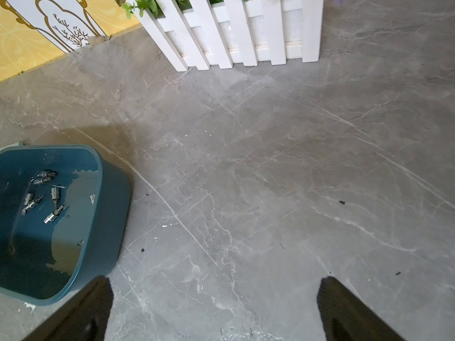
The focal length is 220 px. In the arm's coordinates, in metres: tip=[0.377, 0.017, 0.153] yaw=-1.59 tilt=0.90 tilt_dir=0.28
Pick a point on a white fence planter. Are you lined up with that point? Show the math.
White fence planter: pixel (231, 31)
Where the gripper would land if lowered vertically: (262, 270)
Offset right in the picture ≈ -0.012 m
Offset up in the picture ≈ 0.245 m
Picture right, in the arm's axes = (cos(yaw), sin(yaw)) = (cos(-1.59), sin(-1.59)) = (-0.019, -1.000)
Picture up, in the arm's axes = (-sin(yaw), cos(yaw)) = (1.000, -0.019)
Move = offset right × picture right + offset up × picture up = -0.012 × (-0.019, -1.000) + 0.245 × (1.000, -0.019) = (0.245, 0.007) m
New position = tip + move = (0.377, 0.017) + (0.245, 0.007) = (0.622, 0.024) m
Length of the move = √(0.245² + 0.007²) = 0.245 m
Lined up (within 0.02 m)? 0.245 ≥ 0.02, so no
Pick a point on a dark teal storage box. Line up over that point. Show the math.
Dark teal storage box: pixel (31, 260)
Where the gripper would land if lowered vertically: (262, 270)
Offset right in the picture ≈ -0.343 m
Offset up in the picture ≈ 0.002 m
Picture right, in the arm's axes = (cos(yaw), sin(yaw)) = (cos(-1.59), sin(-1.59)) = (-0.019, -1.000)
Picture up, in the arm's axes = (-sin(yaw), cos(yaw)) = (1.000, -0.019)
Move = offset right × picture right + offset up × picture up = -0.343 × (-0.019, -1.000) + 0.002 × (1.000, -0.019) = (0.009, 0.343) m
New position = tip + move = (0.377, 0.017) + (0.009, 0.343) = (0.386, 0.360) m
Length of the move = √(0.009² + 0.343²) = 0.343 m
Lined up before moving (within 0.02 m)? 0.343 ≥ 0.02, so no
